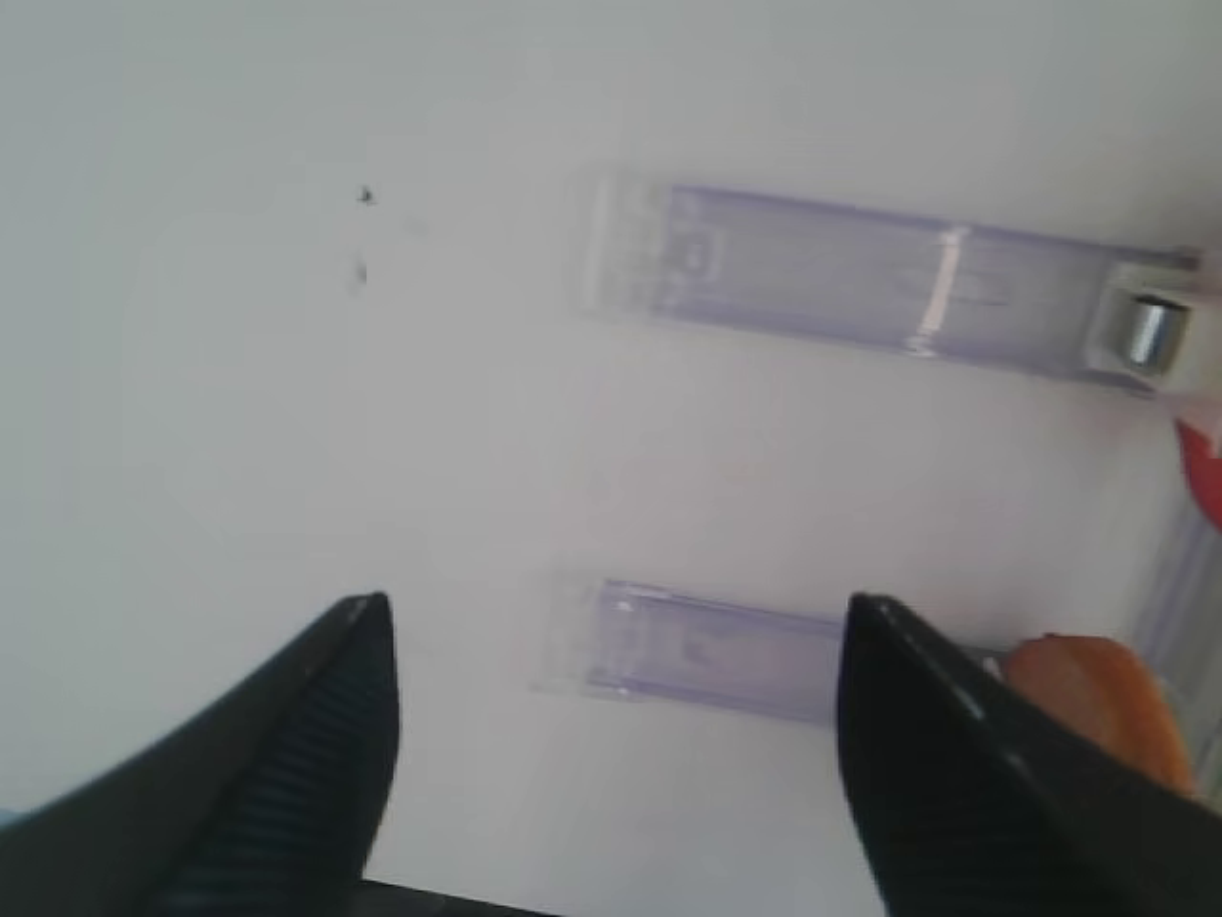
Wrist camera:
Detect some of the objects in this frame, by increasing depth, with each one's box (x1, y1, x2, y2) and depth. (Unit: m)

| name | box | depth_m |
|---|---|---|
| orange brown object | [1001, 636, 1195, 795] | 0.206 |
| silver metal cylinder | [1121, 296, 1190, 374] | 0.208 |
| clear plastic box | [588, 176, 1195, 390] | 0.239 |
| clear plastic box | [550, 579, 844, 726] | 0.278 |

